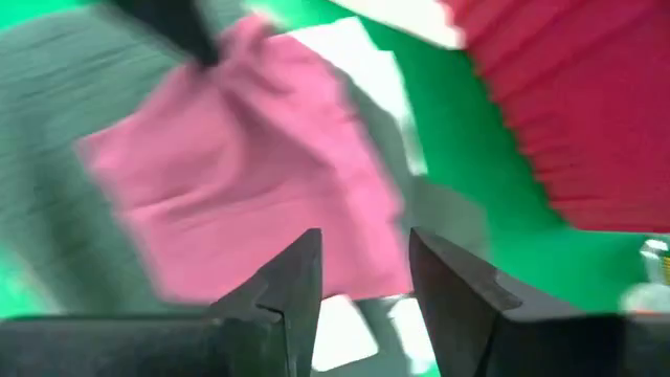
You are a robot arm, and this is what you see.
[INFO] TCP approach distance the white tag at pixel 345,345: 0.059 m
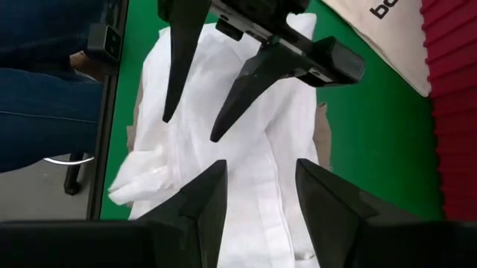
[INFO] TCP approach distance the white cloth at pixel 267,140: 0.173 m
